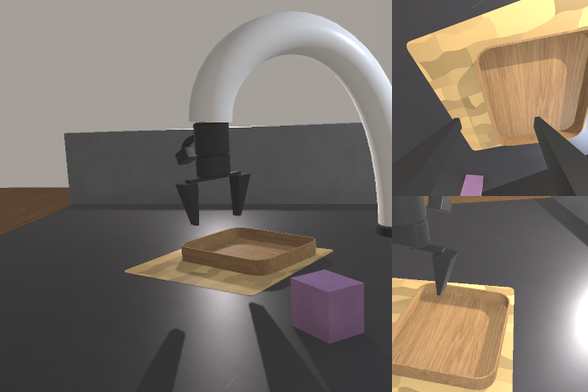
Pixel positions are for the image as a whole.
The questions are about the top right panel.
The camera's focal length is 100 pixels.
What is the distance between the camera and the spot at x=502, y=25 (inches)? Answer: 5.7
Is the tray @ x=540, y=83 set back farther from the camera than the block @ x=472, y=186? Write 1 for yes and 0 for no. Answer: 0
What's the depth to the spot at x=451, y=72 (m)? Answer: 0.191
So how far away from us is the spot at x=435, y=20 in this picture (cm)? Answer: 15.8
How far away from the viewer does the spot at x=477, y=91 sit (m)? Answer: 0.202
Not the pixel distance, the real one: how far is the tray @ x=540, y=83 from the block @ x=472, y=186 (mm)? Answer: 373
